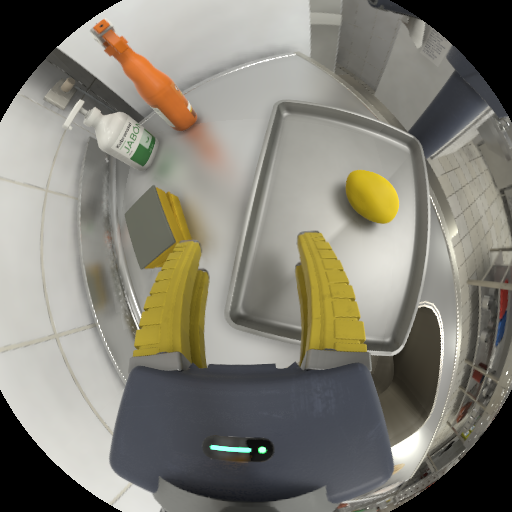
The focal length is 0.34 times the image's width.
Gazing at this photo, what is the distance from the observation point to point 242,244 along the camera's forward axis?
20.4cm

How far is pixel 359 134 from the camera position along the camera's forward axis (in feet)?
0.640

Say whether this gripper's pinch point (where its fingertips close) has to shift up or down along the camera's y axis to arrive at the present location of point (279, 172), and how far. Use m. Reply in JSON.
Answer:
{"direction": "up", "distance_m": 0.118}

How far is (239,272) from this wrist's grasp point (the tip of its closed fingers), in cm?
6.6

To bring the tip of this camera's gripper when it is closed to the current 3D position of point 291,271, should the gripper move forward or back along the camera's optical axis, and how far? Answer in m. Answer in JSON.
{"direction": "forward", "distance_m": 0.067}

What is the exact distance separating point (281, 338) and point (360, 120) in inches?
13.53

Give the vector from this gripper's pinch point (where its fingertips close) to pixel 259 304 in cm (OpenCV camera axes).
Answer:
(1.0, 6.0, 7.4)

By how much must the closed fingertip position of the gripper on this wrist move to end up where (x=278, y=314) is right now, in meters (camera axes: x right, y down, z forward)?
(0.034, 0.072, 0.069)

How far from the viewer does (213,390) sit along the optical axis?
41mm

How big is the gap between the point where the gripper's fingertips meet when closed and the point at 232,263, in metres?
0.090

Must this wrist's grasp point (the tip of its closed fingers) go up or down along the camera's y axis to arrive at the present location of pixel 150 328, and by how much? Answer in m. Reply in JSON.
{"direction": "down", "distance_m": 0.030}

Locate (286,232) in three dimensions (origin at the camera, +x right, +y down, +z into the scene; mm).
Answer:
(38, -30, 216)

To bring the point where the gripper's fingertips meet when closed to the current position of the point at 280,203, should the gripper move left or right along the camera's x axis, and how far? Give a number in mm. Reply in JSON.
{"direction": "right", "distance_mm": 37}

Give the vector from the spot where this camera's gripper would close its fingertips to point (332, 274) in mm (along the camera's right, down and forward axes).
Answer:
(47, 7, -59)

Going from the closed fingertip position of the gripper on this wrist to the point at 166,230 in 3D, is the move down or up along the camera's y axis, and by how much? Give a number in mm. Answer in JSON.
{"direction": "up", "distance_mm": 34}

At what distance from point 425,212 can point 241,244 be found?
0.269m

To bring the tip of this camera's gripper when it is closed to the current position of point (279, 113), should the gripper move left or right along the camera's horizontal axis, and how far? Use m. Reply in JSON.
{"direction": "right", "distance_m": 0.043}

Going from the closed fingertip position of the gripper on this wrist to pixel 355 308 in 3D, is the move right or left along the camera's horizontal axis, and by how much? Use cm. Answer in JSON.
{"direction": "right", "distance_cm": 5.0}

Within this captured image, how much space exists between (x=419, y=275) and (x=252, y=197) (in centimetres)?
25.2

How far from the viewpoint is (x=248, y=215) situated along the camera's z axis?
8.00 inches
